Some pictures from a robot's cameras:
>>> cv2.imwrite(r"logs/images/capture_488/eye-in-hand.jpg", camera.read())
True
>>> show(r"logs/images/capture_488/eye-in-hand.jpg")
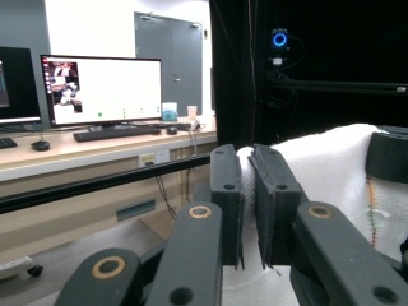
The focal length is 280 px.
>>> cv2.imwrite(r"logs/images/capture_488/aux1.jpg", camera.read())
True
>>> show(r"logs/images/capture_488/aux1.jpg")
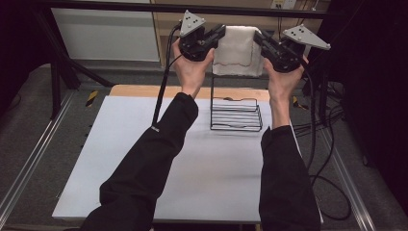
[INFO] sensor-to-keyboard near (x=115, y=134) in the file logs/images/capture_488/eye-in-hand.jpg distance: 1.5 m
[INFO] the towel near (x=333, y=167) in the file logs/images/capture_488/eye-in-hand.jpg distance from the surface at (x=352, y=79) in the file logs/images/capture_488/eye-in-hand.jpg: 1.1 m
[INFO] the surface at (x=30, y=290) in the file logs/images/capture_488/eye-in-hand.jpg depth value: 1.4 m
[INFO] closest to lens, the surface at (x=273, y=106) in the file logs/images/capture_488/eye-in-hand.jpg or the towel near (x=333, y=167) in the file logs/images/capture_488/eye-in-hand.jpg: The towel near (x=333, y=167) in the file logs/images/capture_488/eye-in-hand.jpg
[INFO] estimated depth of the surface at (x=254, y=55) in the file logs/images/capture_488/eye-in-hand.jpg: 1.2 m
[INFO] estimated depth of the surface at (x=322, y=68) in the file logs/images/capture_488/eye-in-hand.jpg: 1.1 m
